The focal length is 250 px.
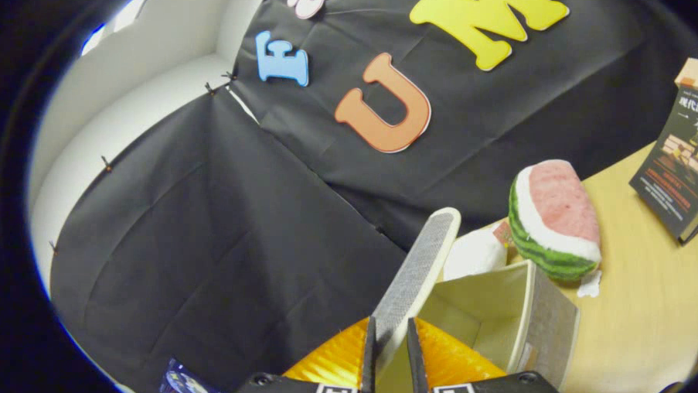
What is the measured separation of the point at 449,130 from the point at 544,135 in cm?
27.2

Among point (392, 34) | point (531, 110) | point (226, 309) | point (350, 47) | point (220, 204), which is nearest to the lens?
point (531, 110)

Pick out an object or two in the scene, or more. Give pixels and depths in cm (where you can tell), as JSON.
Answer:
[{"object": "book", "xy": [687, 158]}, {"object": "plush watermelon slice", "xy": [556, 220], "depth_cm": 26.1}, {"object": "box", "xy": [547, 320], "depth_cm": 15.7}, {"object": "table", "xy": [641, 313]}]

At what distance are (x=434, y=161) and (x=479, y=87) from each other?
296 millimetres

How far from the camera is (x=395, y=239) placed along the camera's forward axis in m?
1.005

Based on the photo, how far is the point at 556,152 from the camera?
1.541 feet

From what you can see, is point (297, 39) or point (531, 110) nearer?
point (531, 110)

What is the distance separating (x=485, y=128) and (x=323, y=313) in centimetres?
88.7

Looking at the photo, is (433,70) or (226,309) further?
(226,309)

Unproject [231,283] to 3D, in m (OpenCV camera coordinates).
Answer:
(-0.462, 0.357, 0.809)

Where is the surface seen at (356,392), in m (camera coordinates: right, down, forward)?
(-0.003, 0.080, 0.062)

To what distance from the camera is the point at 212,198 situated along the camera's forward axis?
2.992 feet

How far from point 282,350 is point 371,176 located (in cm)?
83.6

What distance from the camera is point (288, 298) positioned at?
83.1 centimetres

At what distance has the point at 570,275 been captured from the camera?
22.8 centimetres

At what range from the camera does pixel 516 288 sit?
232mm

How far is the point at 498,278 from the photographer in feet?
0.778

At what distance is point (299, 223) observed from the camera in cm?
93.8
